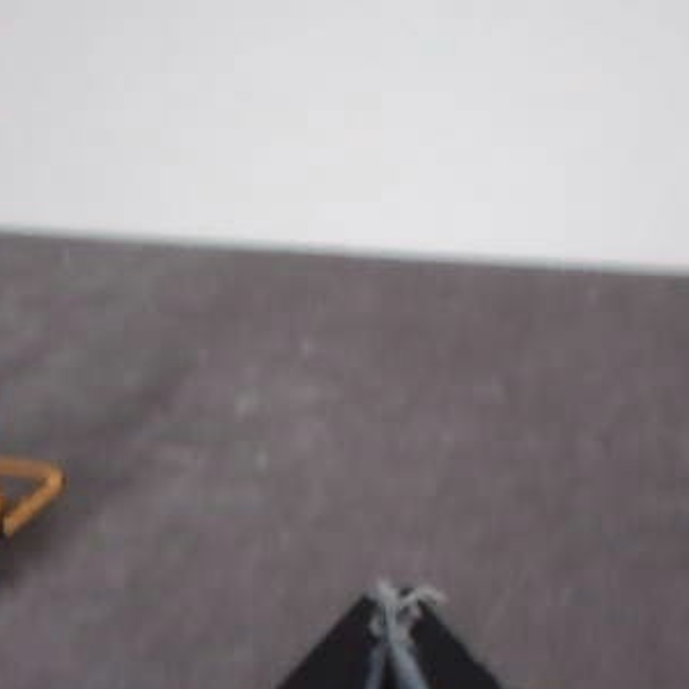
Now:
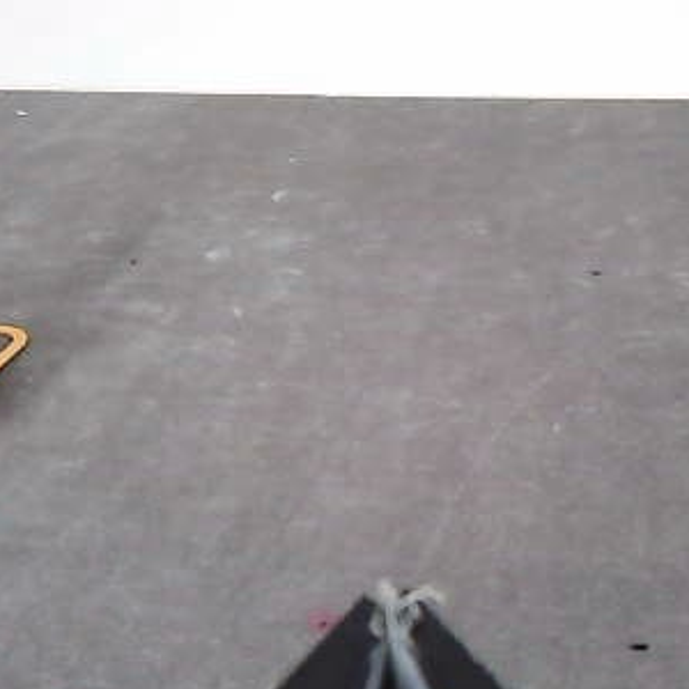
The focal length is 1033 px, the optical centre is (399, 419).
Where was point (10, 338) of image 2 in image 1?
[45, 478]
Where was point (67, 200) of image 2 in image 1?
[106, 345]
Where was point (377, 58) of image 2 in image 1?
[404, 221]
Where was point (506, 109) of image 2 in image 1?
[524, 273]
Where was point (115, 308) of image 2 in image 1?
[148, 454]
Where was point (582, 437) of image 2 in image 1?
[589, 606]
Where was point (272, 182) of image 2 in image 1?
[300, 335]
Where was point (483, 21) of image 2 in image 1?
[505, 193]
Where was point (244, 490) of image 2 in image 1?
[263, 644]
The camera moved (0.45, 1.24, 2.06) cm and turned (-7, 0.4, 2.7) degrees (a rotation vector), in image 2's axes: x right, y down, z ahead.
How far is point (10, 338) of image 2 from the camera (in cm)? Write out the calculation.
Match in image 1: (45, 478)
Lens distortion: small
Corrected for the turn = (45, 478) rotated by (7, -0.4, -2.7) degrees = (37, 369)
Disparity in y = 369 − 338 = 31 px
Pixels from centre = 369 − 419 = -50 px
Depth = (focal length × move down − pixels from centre × move ahead) ÷ disparity = (1033 × 1.24 − (-50) × 2.06) ÷ 31 = (1280.92 − (-103)) ÷ 31 = 1383.92 ÷ 31 = 44.6 cm
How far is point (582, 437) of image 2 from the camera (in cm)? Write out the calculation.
Match in image 1: (589, 606)
Lens distortion: small
Corrected for the turn = (589, 606) rotated by (7, -0.4, -2.7) degrees = (584, 469)
Disparity in y = 469 − 437 = 32 px
Pixels from centre = 469 − 419 = 50 px
Depth = (focal length × move down − pixels from centre × move ahead) ÷ disparity = (1033 × 1.24 − 50 × 2.06) ÷ 32 = (1280.92 − 103) ÷ 32 = 1177.92 ÷ 32 = 36.8 cm
